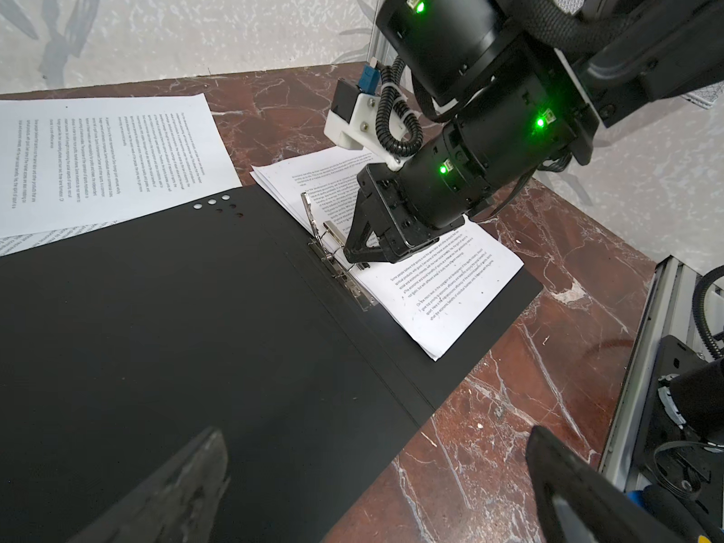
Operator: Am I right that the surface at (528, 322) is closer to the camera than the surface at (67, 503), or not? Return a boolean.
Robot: false
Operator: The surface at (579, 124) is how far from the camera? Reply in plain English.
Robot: About 6.3 in from the camera.
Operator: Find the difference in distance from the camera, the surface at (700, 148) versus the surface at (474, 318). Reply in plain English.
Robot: About 4.0 in.
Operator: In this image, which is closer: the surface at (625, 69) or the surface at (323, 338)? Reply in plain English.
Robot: Closer: the surface at (625, 69)
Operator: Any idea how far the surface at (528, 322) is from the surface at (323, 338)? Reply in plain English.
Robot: Around 9.3 in.
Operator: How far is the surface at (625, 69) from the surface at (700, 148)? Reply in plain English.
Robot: Roughly 19.9 in.
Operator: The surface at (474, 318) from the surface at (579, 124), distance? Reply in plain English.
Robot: I get 8.2 in.
